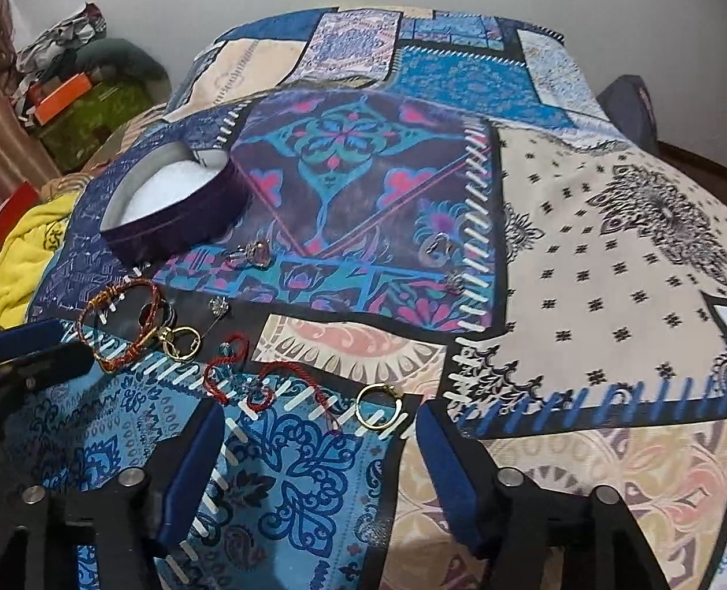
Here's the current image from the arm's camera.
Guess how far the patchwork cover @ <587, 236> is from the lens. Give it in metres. Maybe 0.155m.
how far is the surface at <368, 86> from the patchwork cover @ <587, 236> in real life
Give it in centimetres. ~31.8cm
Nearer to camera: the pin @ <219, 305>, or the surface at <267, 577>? Should be the surface at <267, 577>.
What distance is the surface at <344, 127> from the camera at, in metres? About 0.242m.
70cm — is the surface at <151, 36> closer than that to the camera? no
